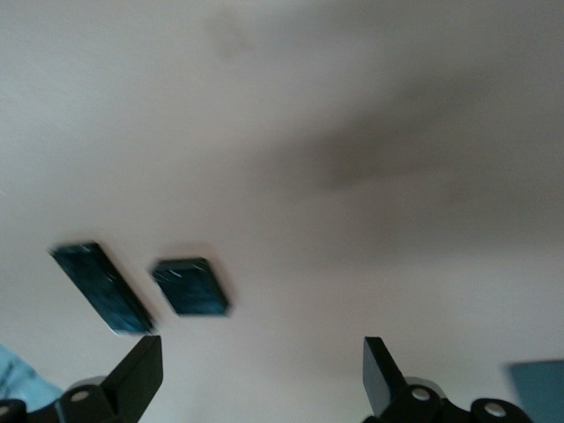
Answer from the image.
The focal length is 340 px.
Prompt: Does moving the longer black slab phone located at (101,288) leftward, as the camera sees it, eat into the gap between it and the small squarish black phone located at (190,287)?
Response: No.

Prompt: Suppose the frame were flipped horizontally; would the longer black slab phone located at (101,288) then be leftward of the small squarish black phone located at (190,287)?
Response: No.

